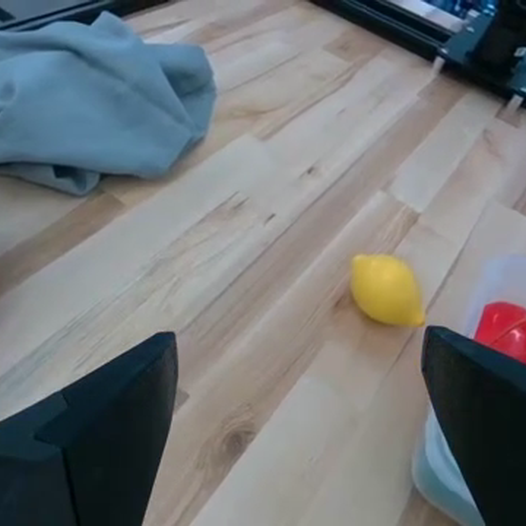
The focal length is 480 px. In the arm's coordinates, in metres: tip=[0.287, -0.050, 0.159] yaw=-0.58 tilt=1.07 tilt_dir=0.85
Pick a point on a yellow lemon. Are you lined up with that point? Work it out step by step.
Yellow lemon: pixel (385, 285)
Spot straight below the gripper: (191, 520)
Offset right in the image ≈ 0.112 m
Offset up in the image ≈ 0.138 m
Image right, in the arm's axes = (cos(yaw), sin(yaw)) = (cos(-0.58), sin(-0.58)) = (0.836, -0.548)
Image up, in the arm's axes = (-sin(yaw), cos(yaw)) = (0.548, 0.836)
Move = offset right * image right + offset up * image up = 0.112 * (0.836, -0.548) + 0.138 * (0.548, 0.836) = (0.169, 0.054) m
Goal = tip + move = (0.287, -0.050) + (0.169, 0.054) = (0.456, 0.004) m
Length of the move = sqrt(0.169^2 + 0.054^2) = 0.177 m
Lined up (within 0.02 m)? 0.177 >= 0.02, so no
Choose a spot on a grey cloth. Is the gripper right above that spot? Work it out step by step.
Grey cloth: pixel (79, 103)
Spot straight below the gripper: (191, 520)
Offset right in the image ≈ -0.113 m
Offset up in the image ≈ 0.260 m
Image right, in the arm's axes = (cos(yaw), sin(yaw)) = (cos(-0.58), sin(-0.58)) = (0.836, -0.548)
Image up, in the arm's axes = (-sin(yaw), cos(yaw)) = (0.548, 0.836)
Move = offset right * image right + offset up * image up = -0.113 * (0.836, -0.548) + 0.260 * (0.548, 0.836) = (0.048, 0.279) m
Goal = tip + move = (0.287, -0.050) + (0.048, 0.279) = (0.335, 0.229) m
Length of the move = sqrt(0.048^2 + 0.279^2) = 0.283 m
Lined up (within 0.02 m)? 0.283 >= 0.02, so no
